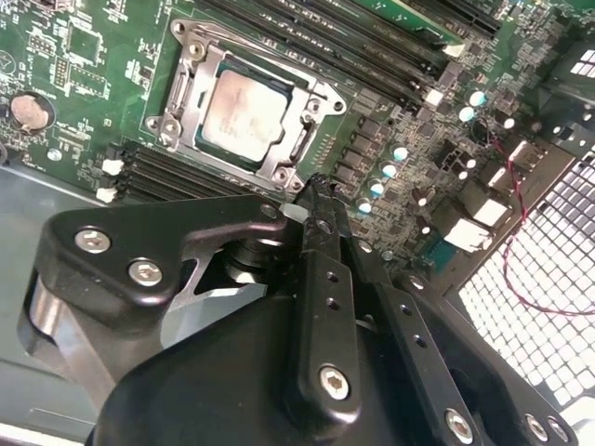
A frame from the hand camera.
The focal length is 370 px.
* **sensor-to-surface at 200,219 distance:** 9 centimetres
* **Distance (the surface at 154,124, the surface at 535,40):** 22 centimetres
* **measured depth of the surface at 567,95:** 19 centimetres
